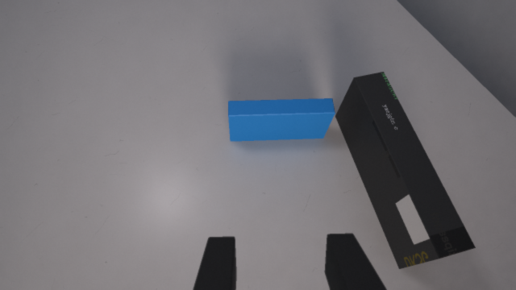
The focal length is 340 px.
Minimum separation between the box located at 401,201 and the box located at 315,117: 0.020 metres
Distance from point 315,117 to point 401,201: 0.114 metres
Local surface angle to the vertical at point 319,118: 0°
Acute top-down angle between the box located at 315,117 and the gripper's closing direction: 2°
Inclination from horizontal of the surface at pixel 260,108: 0°
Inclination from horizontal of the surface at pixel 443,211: 0°
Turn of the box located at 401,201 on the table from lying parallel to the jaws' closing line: 77°
